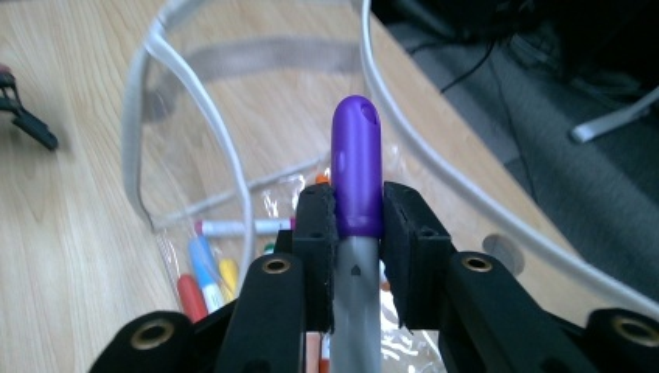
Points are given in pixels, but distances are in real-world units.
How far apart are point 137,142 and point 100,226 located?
155 mm

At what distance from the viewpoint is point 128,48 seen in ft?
1.35

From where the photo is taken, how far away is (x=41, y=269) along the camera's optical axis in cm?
28.0

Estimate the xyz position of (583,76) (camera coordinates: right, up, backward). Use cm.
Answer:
(122.4, 52.8, -161.1)

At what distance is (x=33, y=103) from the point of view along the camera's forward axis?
35.3 cm

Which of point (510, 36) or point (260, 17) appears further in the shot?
point (510, 36)

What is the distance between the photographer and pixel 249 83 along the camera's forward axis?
41.6 centimetres

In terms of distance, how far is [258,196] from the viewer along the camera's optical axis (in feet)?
1.13

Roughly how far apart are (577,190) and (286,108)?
1338 mm

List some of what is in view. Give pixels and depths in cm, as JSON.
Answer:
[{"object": "bin", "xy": [187, 86], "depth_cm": 15.0}, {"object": "purple-capped marker", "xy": [355, 165], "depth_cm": 10.3}]

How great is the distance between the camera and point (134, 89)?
0.17m

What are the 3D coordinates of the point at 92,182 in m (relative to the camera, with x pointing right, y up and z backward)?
(-0.228, 0.004, -0.323)

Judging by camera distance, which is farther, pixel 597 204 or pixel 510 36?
pixel 510 36

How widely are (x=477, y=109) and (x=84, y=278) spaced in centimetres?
146.6

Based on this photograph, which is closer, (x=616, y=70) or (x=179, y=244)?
(x=179, y=244)

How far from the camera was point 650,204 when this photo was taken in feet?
4.29

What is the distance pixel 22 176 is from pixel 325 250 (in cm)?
37.6

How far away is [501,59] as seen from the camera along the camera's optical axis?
160.5cm
